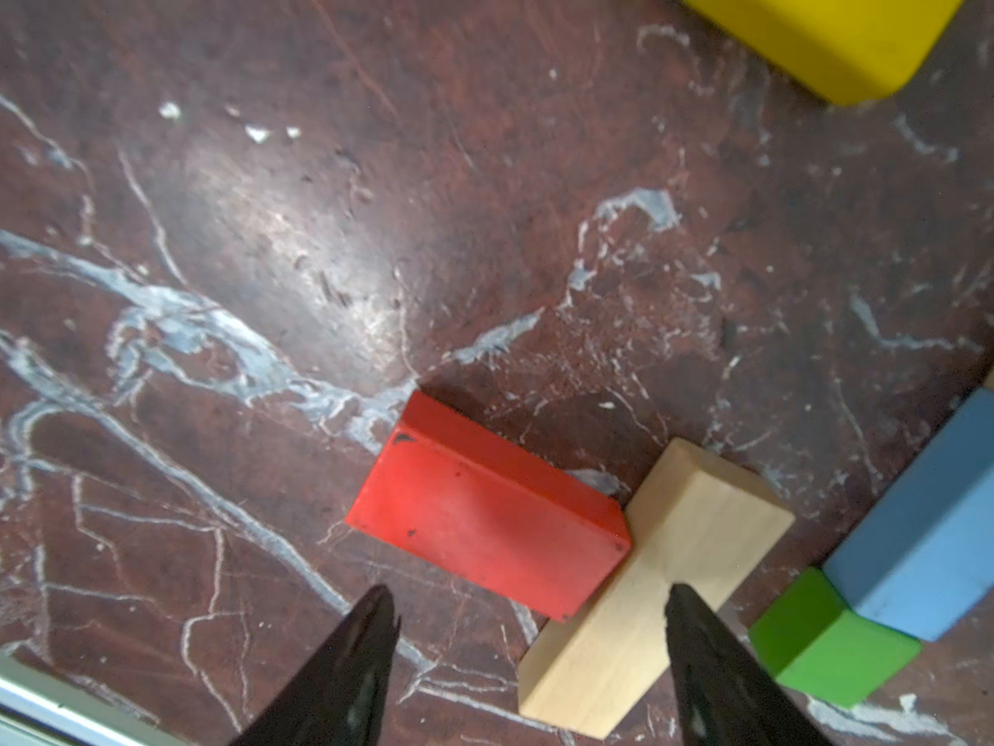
Operator: whats the distance gripper tips -> the green cube
Roughly is fine.
Robot: About 88 mm.
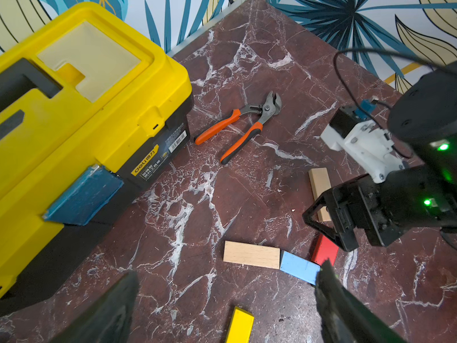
Operator: whats the distance gripper tips -> the yellow toolbox @ (70,124)
Roughly is fine.
Robot: About 197 mm.
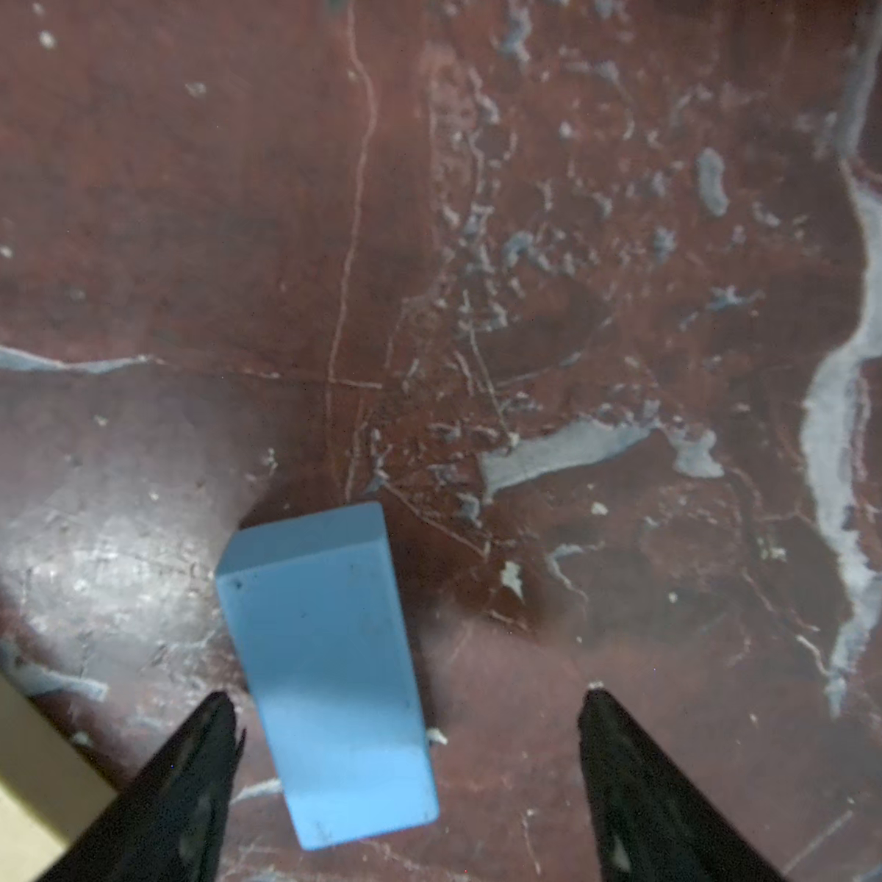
Operator: whats the distance gripper tips -> the light-blue block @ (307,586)
Roughly is fine.
Robot: About 34 mm.
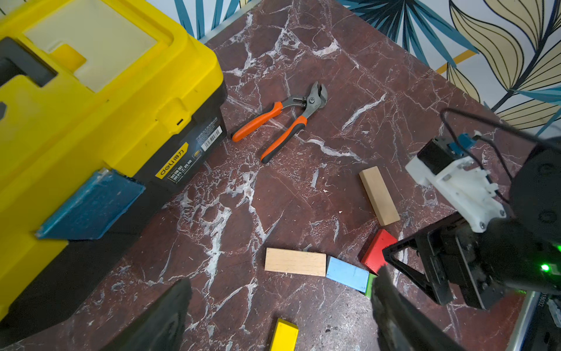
Operator: whats the distance gripper tips -> the light-blue block @ (345,273)
Roughly is fine.
Robot: About 233 mm.
